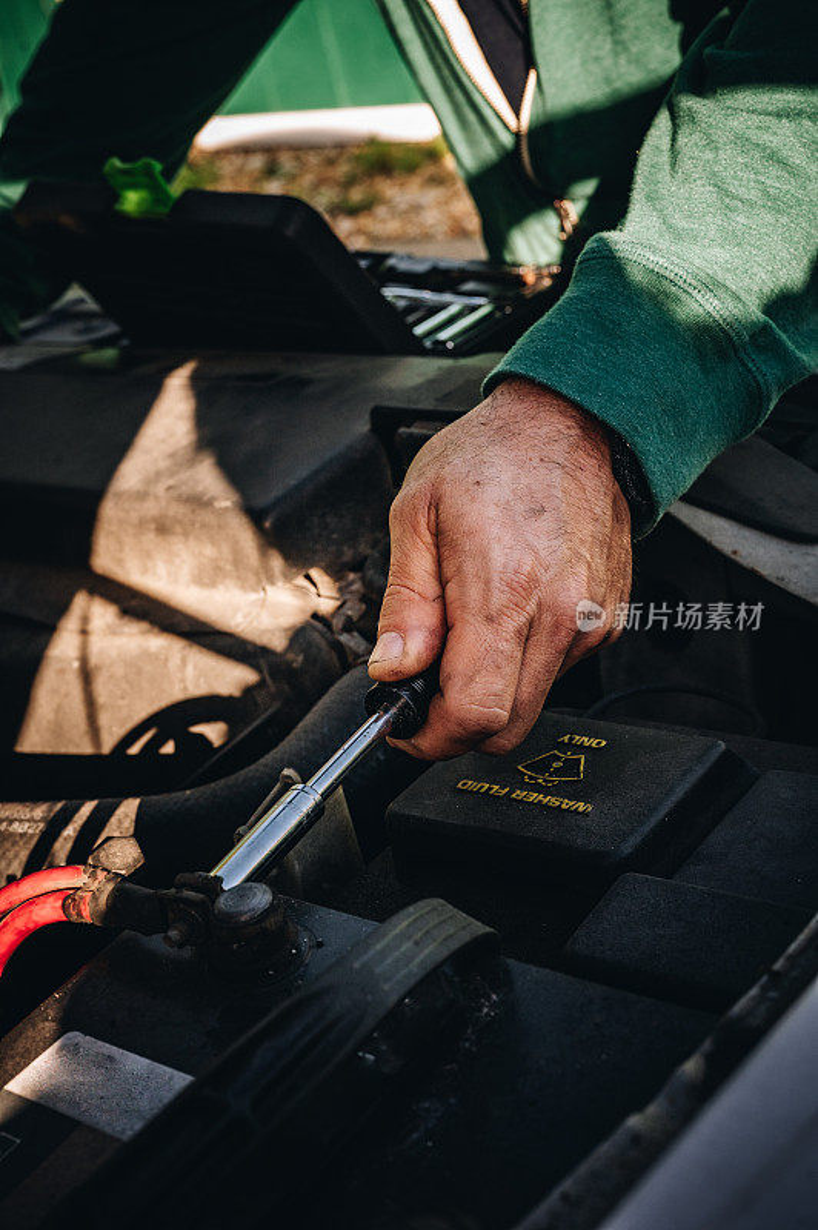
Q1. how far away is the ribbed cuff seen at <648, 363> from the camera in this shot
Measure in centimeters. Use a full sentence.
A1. Seen from the camera, the ribbed cuff seen at <648, 363> lies at a depth of 59.8 centimeters.

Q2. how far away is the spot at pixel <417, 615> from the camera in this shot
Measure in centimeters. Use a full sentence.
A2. Seen from the camera, the spot at pixel <417, 615> lies at a depth of 57.8 centimeters.

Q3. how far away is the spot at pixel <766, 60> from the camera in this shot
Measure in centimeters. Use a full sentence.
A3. Seen from the camera, the spot at pixel <766, 60> lies at a depth of 67.3 centimeters.

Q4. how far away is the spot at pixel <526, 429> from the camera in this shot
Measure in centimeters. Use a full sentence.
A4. Seen from the camera, the spot at pixel <526, 429> lies at a depth of 59.1 centimeters.

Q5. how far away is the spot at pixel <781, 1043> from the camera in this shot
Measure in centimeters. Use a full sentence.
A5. Seen from the camera, the spot at pixel <781, 1043> lies at a depth of 39.4 centimeters.

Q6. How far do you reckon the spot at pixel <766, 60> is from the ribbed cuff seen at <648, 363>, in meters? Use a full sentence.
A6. The 3D distance between the spot at pixel <766, 60> and the ribbed cuff seen at <648, 363> comes to 0.186 meters.

